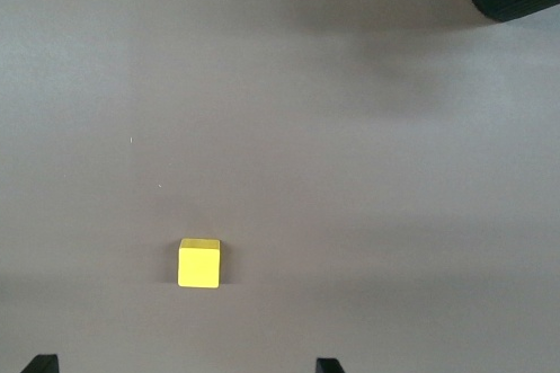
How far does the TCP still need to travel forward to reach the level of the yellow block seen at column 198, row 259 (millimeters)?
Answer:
362 millimeters
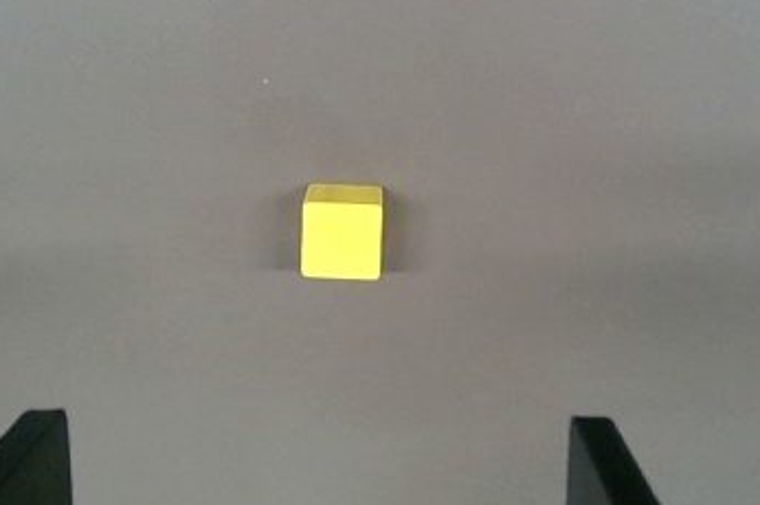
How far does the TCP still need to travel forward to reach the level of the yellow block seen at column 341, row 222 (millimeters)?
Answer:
362 millimeters
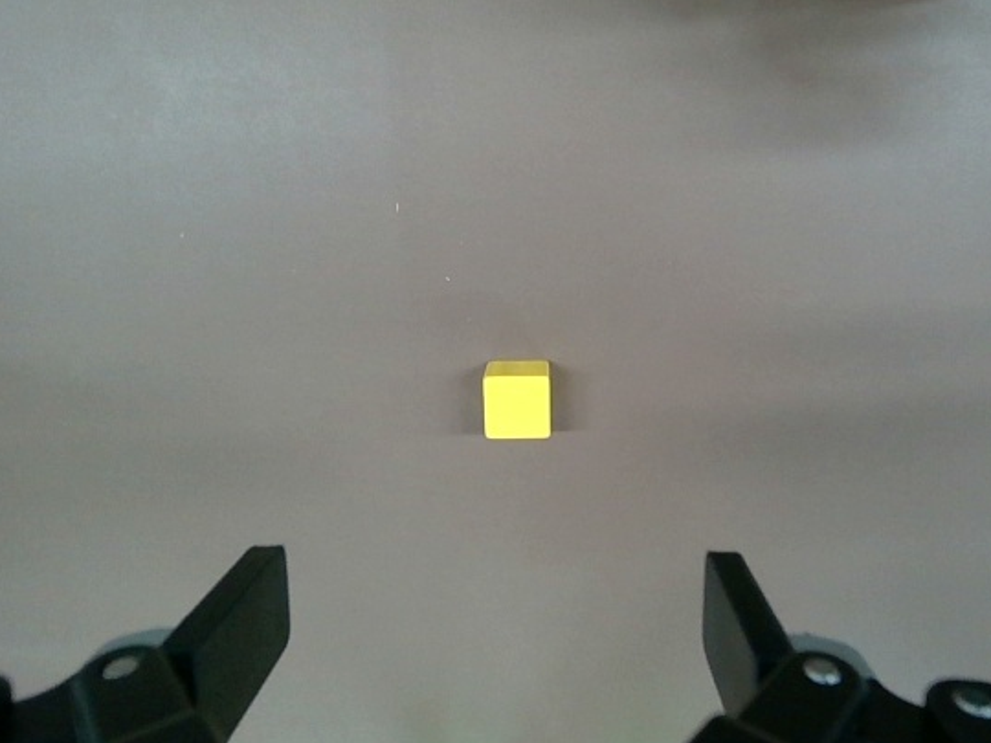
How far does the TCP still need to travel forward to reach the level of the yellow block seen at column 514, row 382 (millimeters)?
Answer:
366 millimeters
